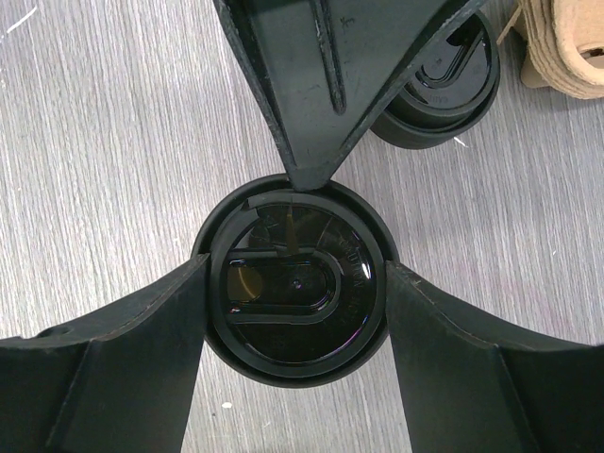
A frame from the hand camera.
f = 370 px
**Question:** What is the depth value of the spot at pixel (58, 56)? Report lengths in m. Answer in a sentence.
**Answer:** The estimated depth of the spot at pixel (58, 56) from the camera is 0.235 m.

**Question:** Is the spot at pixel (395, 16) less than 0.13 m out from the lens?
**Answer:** yes

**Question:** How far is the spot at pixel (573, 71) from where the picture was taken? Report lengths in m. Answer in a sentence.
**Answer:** The depth of the spot at pixel (573, 71) is 0.202 m.

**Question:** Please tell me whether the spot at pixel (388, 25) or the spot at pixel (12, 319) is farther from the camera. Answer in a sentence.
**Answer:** Depth comparison of the spot at pixel (388, 25) and the spot at pixel (12, 319): the farther is the spot at pixel (12, 319).

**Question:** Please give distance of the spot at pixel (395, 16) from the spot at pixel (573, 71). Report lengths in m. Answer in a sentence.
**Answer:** Measured in 3D, the distance from the spot at pixel (395, 16) to the spot at pixel (573, 71) is 0.166 m.

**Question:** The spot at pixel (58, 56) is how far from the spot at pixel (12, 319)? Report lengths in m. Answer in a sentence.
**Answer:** Between the spot at pixel (12, 319) and the spot at pixel (58, 56), the distance is 0.171 m.

